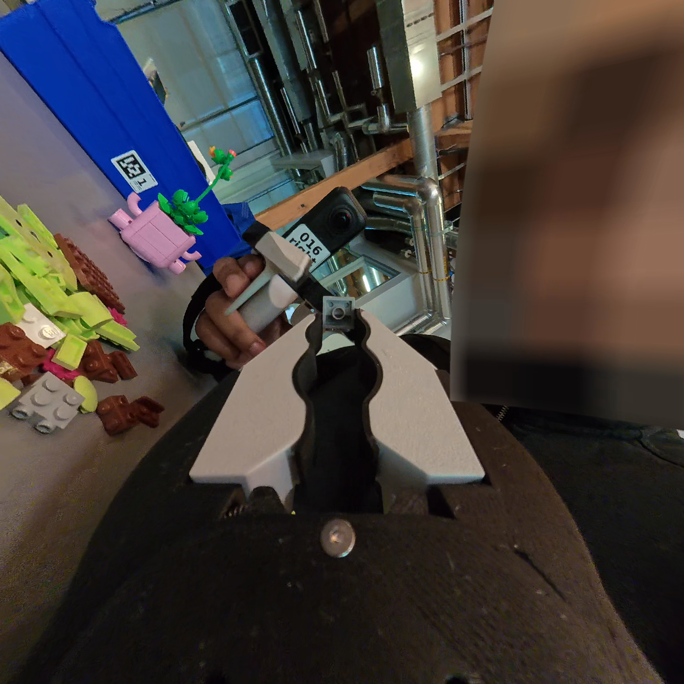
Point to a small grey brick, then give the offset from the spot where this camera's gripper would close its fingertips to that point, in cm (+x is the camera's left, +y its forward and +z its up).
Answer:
[337, 314], offset (0.2, -0.6, 0.0)

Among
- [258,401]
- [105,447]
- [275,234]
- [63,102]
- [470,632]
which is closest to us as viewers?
[470,632]

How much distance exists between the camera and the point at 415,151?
2.649 meters

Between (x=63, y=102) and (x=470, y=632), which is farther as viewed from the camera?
(x=63, y=102)

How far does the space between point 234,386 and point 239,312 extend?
15.6cm

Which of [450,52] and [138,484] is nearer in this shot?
[138,484]

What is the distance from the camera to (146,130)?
337mm

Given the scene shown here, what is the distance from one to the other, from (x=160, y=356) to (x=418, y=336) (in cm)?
28.2

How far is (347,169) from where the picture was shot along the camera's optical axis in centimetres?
284.7

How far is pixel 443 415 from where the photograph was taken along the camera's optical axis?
7.9 cm

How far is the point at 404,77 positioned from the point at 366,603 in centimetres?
310.8

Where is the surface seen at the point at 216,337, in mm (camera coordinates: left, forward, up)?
(99, 226, 4)

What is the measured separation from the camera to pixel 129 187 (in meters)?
0.366

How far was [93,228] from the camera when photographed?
234 millimetres

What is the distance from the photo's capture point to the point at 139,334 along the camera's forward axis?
20.1 cm

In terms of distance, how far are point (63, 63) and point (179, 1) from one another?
664.5cm

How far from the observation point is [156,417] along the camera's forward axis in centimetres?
15.5

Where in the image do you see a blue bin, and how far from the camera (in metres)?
(92,92), 0.301 metres

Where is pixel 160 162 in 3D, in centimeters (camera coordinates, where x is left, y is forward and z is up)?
(22.8, 36.1, 22.6)

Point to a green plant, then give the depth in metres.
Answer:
(185,212), 0.285 metres
